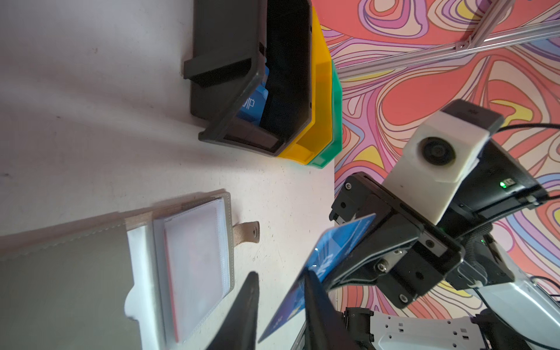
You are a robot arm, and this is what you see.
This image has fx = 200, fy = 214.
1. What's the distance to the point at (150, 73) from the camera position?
Approximately 5.6in.
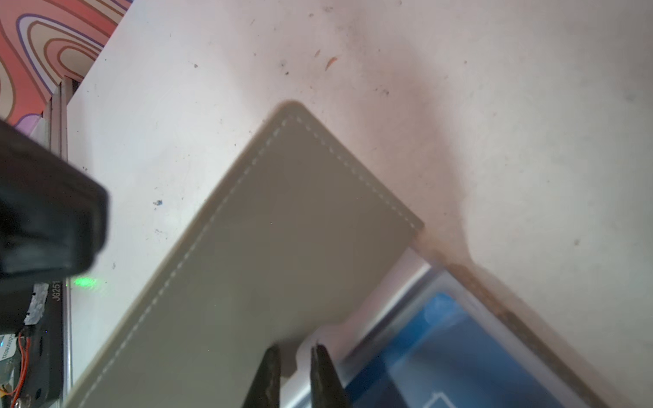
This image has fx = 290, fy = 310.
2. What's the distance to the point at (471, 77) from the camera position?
Approximately 4.8in.
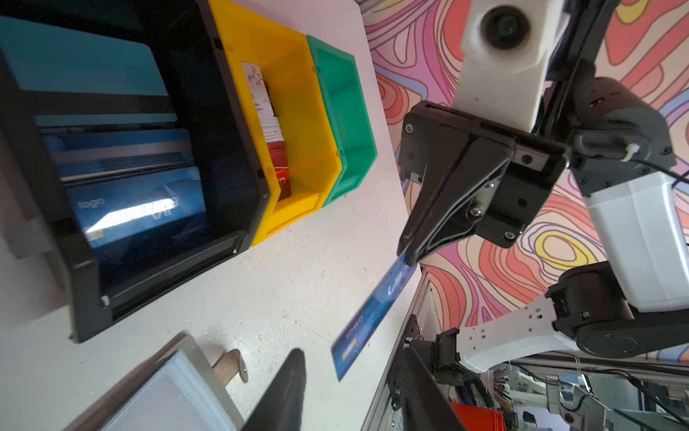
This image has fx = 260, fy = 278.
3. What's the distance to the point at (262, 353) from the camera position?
Approximately 11.0in.
